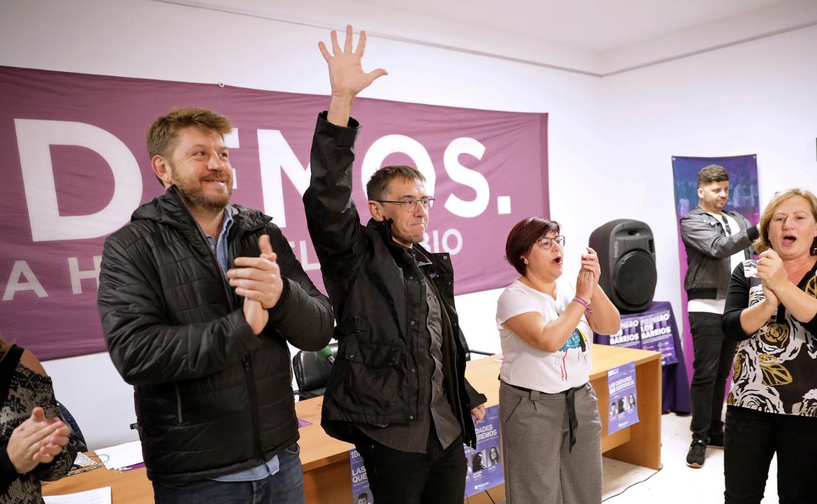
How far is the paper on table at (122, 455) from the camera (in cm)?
197.5
